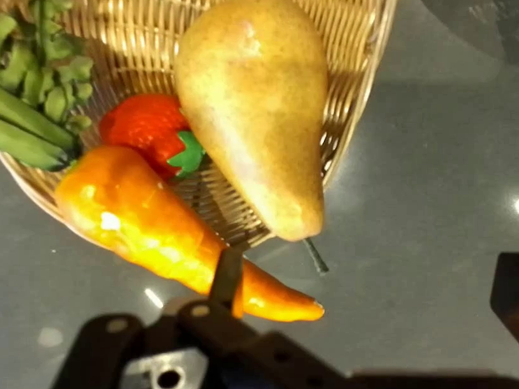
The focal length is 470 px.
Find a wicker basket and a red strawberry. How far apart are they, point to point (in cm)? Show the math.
Wicker basket: at (131, 29), depth ~ 22.0 cm
Red strawberry: at (140, 128), depth ~ 20.6 cm
Offset across the image ~ 5.0 cm
Depth offset = 22.0 - 20.6 = 1.4 cm
Total distance = sqrt(offset across the image**2 + depth offset**2) = sqrt(5.0**2 + 1.4**2) = 5.2 cm
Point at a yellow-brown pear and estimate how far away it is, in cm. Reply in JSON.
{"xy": [258, 104], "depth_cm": 17.4}
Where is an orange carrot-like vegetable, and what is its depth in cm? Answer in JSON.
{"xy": [143, 227], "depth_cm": 18.5}
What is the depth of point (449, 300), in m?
0.352
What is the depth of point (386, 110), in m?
0.266
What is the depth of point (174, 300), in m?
0.316
